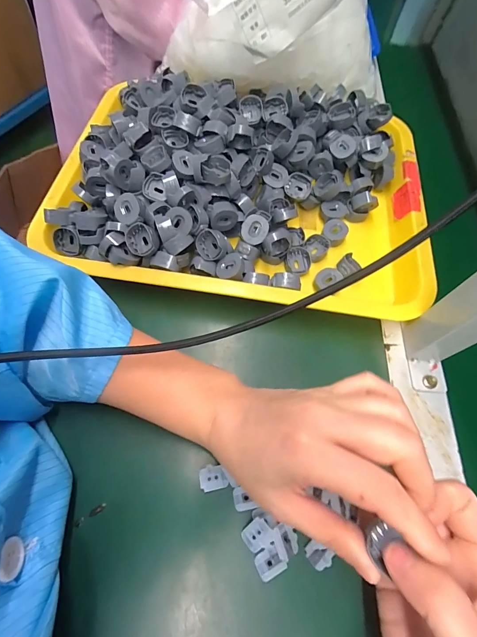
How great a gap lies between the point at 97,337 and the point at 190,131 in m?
0.221

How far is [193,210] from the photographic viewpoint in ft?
0.959

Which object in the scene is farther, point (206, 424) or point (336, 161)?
point (336, 161)

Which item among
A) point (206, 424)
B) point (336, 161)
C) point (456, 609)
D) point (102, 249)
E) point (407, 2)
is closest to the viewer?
point (456, 609)

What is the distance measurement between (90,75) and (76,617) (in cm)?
72.3

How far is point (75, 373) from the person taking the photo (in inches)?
8.21

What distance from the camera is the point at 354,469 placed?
14.9 cm

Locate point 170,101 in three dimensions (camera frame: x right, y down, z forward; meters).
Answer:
(-0.073, -0.230, 0.327)

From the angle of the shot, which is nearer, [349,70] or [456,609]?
[456,609]

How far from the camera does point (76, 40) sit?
496 mm

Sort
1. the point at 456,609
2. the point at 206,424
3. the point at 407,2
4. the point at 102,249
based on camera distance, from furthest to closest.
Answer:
1. the point at 407,2
2. the point at 102,249
3. the point at 206,424
4. the point at 456,609

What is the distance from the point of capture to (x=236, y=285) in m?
0.280

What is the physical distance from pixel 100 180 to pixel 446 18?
2.309 m

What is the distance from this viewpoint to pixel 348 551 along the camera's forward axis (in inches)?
6.40

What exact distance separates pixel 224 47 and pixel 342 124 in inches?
5.88

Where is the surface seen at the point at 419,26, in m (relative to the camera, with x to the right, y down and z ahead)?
(0.971, -1.570, 1.660)

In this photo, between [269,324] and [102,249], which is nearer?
[102,249]

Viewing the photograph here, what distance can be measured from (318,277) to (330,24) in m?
0.286

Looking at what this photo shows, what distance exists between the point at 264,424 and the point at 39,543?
0.157 meters

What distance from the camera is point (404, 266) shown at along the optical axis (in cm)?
30.4

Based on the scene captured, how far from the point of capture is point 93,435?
278mm

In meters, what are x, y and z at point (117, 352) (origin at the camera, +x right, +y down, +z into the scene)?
(-0.078, 0.021, 0.203)

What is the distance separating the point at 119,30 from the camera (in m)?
0.464
